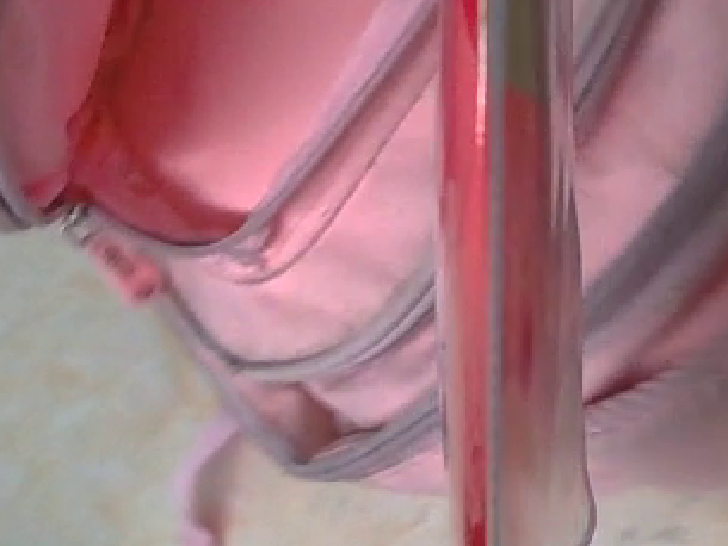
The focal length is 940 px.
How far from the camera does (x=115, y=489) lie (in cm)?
45.8

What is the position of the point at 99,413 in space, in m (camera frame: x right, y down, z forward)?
(-0.126, 0.069, 0.475)

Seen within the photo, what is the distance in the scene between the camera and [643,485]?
9.53 inches

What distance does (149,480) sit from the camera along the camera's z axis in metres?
0.44

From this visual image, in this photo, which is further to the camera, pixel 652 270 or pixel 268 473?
pixel 268 473

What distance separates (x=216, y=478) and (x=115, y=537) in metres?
0.09

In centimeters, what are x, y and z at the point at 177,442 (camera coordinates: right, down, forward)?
(-8.0, 7.4, 42.3)

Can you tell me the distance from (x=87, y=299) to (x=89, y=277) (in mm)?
11

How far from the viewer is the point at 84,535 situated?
478 millimetres

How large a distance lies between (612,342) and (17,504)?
0.41m

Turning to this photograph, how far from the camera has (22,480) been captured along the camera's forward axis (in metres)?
0.53

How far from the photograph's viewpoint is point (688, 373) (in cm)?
21.6

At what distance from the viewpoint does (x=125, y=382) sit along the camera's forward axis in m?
0.46

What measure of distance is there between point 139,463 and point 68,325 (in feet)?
0.33

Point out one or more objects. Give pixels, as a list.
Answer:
- pack [507, 199]

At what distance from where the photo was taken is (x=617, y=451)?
24.0 centimetres
